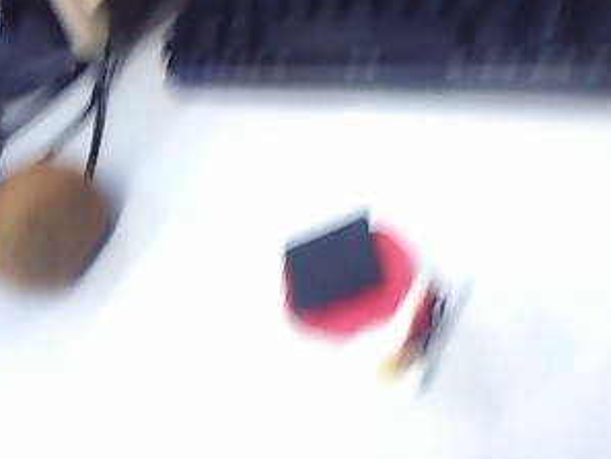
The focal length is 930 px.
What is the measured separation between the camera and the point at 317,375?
374 millimetres

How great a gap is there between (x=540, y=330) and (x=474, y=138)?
0.327 ft

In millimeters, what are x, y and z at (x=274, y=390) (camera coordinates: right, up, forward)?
(-12, -63, 380)

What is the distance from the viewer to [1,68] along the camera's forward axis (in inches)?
22.57

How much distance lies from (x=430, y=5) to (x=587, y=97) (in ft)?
0.28

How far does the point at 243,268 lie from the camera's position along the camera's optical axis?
42.5 centimetres

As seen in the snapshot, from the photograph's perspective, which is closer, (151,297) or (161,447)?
(161,447)

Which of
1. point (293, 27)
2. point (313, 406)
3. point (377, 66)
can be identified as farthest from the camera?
point (293, 27)

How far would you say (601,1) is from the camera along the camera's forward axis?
363 mm

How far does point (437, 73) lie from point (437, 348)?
0.12 metres

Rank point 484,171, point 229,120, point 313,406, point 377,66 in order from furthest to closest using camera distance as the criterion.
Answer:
point 229,120 → point 377,66 → point 484,171 → point 313,406

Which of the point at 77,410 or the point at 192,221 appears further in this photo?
the point at 192,221

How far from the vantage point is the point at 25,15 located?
21.68 inches

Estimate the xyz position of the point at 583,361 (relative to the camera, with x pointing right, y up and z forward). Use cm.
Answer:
(9.5, -4.5, 32.6)

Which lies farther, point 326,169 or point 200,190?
point 200,190

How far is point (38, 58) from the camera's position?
567mm

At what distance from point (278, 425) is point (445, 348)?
72mm

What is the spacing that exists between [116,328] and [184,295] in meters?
0.04

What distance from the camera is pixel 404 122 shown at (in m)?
0.43

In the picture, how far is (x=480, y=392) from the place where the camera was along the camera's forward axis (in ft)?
1.11

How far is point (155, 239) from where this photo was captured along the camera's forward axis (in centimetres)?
46.4

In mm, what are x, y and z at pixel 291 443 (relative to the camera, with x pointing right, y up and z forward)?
(-5, -80, 363)

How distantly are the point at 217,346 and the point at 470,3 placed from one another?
0.18m
